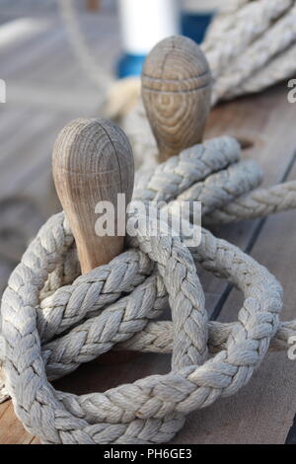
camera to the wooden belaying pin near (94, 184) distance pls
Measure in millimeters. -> Looks like 824 millimeters.
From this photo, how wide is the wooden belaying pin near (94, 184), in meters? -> 0.054 meters or so.
